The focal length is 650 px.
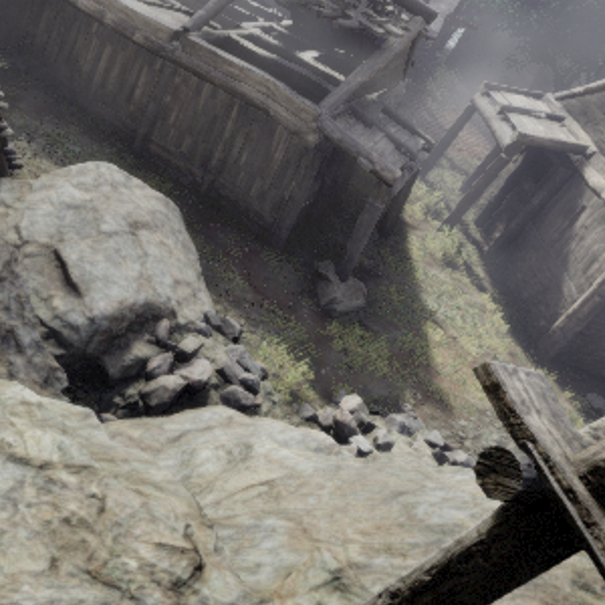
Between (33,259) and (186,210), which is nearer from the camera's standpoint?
(33,259)

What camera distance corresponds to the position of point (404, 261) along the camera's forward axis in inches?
819

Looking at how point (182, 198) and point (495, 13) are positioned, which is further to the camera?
point (495, 13)

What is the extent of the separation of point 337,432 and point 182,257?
16.3ft

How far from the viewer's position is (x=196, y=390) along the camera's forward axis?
11665mm

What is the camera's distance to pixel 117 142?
17911mm

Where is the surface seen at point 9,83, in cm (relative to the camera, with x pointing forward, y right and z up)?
(1737, -860, 645)

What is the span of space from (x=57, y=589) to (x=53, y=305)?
7196mm

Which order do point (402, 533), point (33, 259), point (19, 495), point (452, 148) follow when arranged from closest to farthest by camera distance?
point (19, 495) → point (402, 533) → point (33, 259) → point (452, 148)

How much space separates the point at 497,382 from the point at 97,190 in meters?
11.3

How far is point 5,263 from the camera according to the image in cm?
927

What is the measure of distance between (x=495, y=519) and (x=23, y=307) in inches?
292

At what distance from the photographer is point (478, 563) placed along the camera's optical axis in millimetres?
4394

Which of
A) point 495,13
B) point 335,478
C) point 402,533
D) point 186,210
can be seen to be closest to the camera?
point 402,533

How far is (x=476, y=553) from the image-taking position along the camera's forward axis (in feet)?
14.5

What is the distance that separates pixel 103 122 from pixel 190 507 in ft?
50.0

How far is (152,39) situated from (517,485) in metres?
16.3

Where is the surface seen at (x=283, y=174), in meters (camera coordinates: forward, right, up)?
(17.11, -0.59, 3.43)

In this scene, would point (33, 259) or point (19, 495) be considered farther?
point (33, 259)

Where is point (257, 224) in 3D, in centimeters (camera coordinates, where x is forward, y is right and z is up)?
(1783, -134, 219)

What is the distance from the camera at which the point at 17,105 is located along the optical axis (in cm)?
1682

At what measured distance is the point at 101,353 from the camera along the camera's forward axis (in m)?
11.2

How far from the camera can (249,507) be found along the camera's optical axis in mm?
7247
